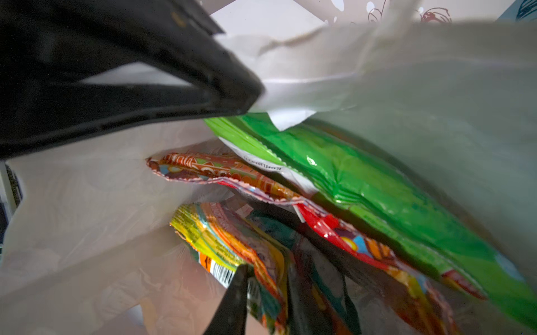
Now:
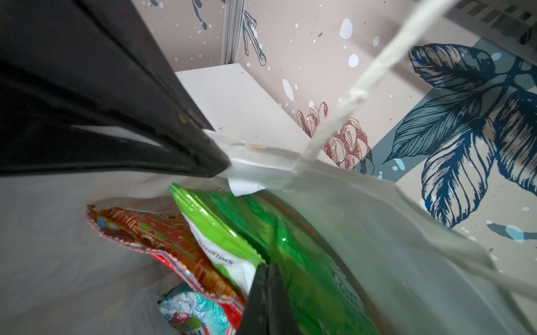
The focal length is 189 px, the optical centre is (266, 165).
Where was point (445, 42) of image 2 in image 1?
out of view
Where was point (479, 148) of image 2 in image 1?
out of view
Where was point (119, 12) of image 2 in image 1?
moved
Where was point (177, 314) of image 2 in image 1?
hidden
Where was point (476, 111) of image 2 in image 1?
out of view
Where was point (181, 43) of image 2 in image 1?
out of view
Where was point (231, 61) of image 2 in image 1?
out of view
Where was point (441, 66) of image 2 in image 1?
out of view
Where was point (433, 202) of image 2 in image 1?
out of view
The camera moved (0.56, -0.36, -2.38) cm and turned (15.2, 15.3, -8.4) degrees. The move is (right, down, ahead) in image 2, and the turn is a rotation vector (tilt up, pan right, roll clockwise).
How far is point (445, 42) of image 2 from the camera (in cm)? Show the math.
Match in image 1: out of view, so can't triangulate
Estimated depth ~ 30.4 cm
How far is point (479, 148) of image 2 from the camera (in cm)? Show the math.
Match in image 1: out of view, so can't triangulate
Estimated depth ~ 31.8 cm
